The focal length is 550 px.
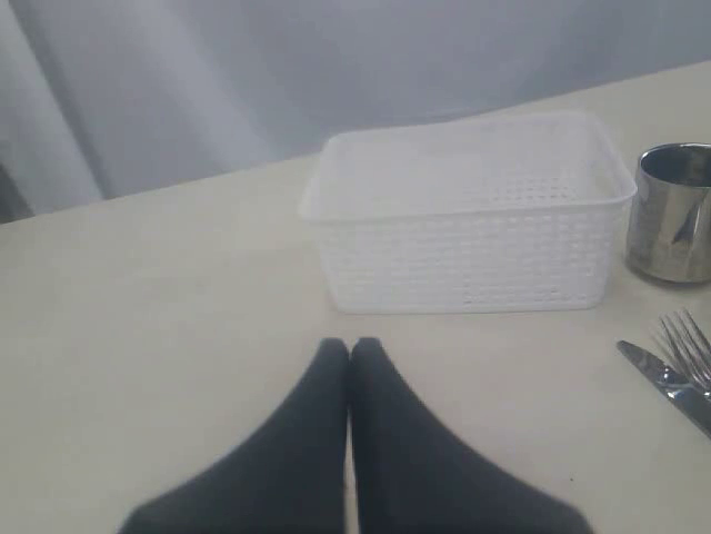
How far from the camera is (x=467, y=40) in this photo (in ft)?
2.621

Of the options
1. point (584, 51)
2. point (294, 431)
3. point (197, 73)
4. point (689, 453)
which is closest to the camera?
point (294, 431)

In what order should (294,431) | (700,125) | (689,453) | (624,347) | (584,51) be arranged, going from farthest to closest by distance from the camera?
(584,51)
(700,125)
(624,347)
(689,453)
(294,431)

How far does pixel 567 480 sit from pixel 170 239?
1.372 ft

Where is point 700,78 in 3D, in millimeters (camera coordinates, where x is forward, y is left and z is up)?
(688, -432, 204)

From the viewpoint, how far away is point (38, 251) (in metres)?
0.572

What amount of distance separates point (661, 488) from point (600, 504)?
32 mm

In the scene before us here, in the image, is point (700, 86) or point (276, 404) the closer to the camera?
point (276, 404)

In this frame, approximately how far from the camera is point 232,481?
0.063 meters

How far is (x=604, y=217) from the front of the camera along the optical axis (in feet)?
1.076

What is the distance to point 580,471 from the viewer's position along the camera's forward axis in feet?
0.939

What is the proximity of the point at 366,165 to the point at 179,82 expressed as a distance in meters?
0.373

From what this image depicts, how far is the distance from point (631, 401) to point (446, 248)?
138 millimetres

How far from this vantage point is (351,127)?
0.827 meters

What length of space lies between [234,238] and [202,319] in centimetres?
11.8

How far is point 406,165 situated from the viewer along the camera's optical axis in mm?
489

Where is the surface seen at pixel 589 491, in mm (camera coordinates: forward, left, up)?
(277, -118, -125)

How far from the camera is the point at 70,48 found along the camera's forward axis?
691 mm

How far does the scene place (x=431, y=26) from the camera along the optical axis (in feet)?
2.543

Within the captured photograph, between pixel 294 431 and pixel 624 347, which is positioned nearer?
pixel 294 431

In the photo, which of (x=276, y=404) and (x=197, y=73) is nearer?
(x=276, y=404)

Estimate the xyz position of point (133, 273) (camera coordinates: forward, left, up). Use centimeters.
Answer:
(51.0, 20.4, -2.9)

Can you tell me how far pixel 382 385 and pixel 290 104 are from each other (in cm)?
73.4
